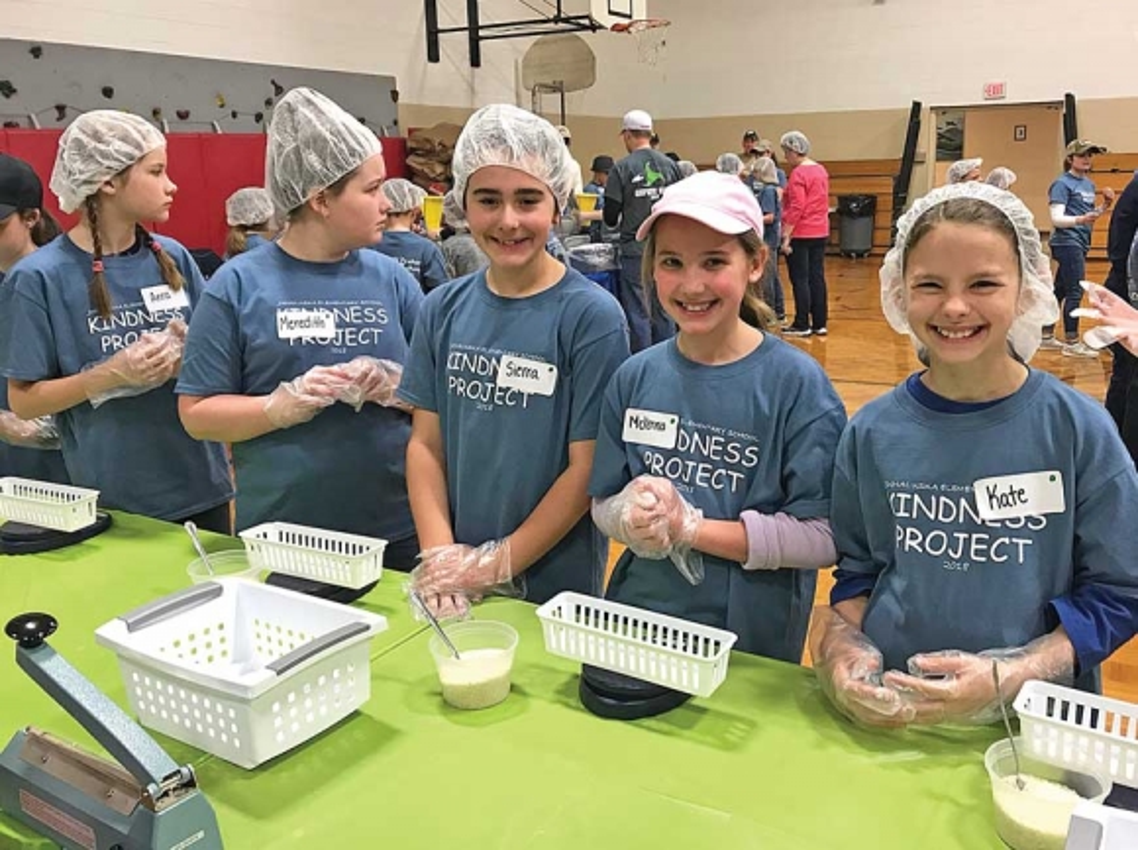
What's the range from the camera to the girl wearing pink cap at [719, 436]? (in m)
2.03 meters
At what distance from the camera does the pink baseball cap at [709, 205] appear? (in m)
2.01 meters
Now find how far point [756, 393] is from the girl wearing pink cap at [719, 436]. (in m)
0.09 meters
